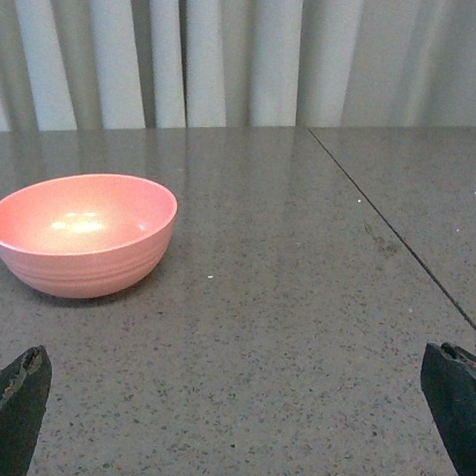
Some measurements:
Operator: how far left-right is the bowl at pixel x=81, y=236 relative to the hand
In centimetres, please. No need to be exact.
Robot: left by 10
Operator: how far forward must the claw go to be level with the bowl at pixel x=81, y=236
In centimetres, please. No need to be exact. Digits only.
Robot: 27
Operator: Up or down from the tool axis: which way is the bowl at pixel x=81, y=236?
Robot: down
